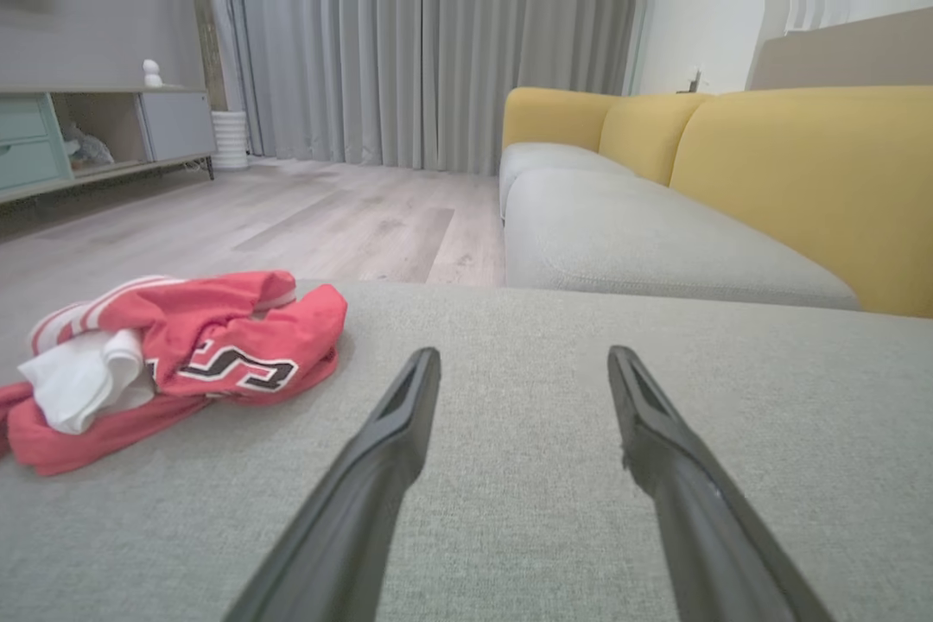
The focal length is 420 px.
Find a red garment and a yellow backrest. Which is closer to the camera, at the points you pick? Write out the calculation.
Red garment: pixel (225, 355), depth ≈ 22.6 cm
Yellow backrest: pixel (905, 180), depth ≈ 67.5 cm
Depths: 22.6 < 67.5
Closer to the camera: red garment
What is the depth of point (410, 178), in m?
3.104
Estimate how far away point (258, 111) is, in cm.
329.1
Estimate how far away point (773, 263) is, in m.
0.716
